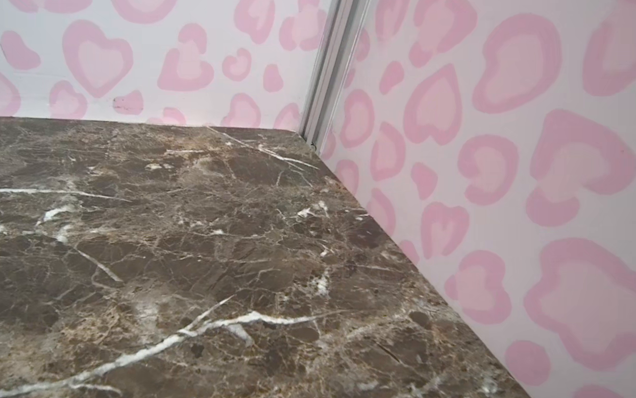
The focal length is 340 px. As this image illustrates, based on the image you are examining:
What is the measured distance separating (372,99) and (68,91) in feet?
1.212

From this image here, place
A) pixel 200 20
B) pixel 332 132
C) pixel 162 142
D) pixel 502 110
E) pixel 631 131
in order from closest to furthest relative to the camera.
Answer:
pixel 631 131
pixel 502 110
pixel 162 142
pixel 200 20
pixel 332 132

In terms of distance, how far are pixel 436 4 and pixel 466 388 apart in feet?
1.106

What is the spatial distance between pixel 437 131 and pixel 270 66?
0.753ft

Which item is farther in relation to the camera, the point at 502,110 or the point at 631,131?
the point at 502,110

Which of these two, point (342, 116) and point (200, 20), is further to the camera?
point (342, 116)

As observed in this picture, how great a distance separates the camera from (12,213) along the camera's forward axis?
0.221 meters

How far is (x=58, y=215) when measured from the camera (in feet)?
0.768

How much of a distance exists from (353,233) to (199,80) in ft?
0.904

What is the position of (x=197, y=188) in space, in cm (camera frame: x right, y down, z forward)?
(-11.8, -0.9, 31.9)

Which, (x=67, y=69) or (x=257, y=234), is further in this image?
(x=67, y=69)

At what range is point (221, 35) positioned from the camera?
429 mm

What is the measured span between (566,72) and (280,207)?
23.8cm

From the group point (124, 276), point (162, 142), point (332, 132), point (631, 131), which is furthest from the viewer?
point (332, 132)

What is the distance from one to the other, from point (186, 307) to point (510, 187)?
11.21 inches

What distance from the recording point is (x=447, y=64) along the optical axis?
1.262 ft

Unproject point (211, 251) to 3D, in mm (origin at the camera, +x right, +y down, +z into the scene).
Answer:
(-85, 39, 257)

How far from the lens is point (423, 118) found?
40.6 cm

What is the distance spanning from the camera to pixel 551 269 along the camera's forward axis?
0.304m

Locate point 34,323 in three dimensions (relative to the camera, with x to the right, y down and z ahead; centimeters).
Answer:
(-16.1, 6.6, 16.4)

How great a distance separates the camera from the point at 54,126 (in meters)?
0.330

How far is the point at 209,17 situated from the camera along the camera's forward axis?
0.412 metres

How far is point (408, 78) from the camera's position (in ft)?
1.386
